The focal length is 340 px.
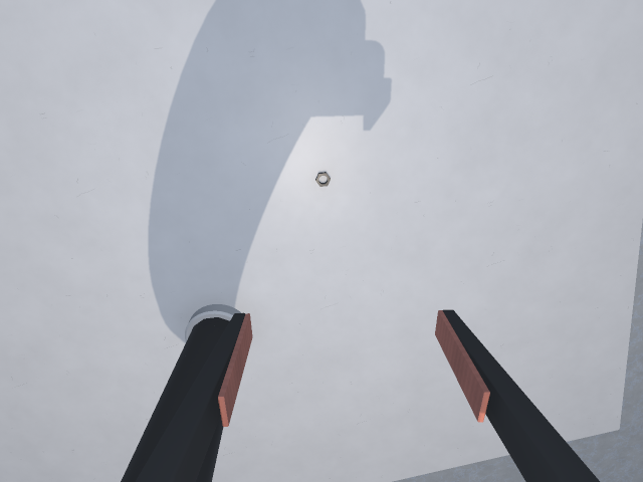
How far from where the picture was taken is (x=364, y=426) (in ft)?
1.964

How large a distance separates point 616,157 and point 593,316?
0.816 ft

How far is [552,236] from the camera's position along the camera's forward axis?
1.566 feet

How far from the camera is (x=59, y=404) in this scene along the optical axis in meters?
0.543

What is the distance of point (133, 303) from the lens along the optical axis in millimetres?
481

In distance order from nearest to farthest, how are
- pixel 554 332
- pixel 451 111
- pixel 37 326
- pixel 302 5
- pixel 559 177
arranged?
pixel 302 5 → pixel 451 111 → pixel 559 177 → pixel 37 326 → pixel 554 332

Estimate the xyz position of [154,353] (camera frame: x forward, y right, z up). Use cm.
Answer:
(51.6, -25.1, -16.9)

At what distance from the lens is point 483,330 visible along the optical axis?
53.4cm

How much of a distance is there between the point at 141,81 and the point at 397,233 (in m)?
0.352

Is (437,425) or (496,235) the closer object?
(496,235)

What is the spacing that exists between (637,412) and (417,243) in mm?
2163

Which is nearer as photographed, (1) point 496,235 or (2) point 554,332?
(1) point 496,235

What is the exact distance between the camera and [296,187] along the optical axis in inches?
16.98

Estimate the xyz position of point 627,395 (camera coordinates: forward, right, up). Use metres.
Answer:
(1.716, 1.525, -0.769)

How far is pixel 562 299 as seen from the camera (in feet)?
1.703

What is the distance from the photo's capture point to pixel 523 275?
19.65 inches

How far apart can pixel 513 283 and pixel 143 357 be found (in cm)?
56.1
